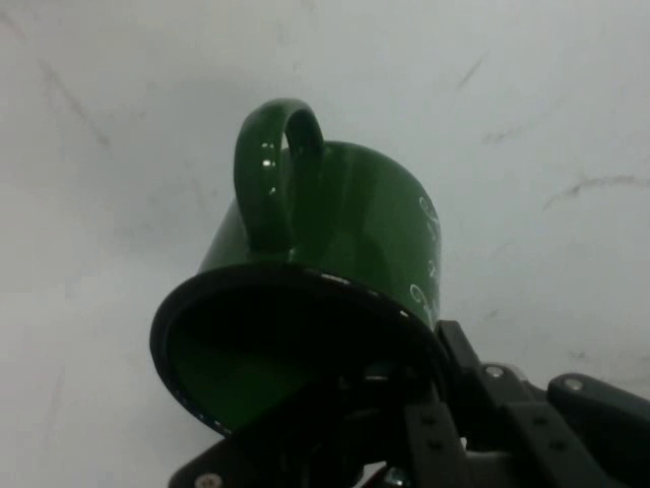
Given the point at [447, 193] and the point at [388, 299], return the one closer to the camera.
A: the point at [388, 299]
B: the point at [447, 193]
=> A
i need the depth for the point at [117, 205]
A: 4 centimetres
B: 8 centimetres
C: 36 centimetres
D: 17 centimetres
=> C
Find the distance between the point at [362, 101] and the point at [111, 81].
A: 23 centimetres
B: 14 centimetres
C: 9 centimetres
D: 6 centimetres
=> B
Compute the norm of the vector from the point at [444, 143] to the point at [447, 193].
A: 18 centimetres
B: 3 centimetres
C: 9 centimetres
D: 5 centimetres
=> B
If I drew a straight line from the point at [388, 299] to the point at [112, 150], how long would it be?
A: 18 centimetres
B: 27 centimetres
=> B
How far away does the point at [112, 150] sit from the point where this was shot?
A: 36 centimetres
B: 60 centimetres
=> A
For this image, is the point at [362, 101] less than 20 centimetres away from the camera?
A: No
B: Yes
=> A
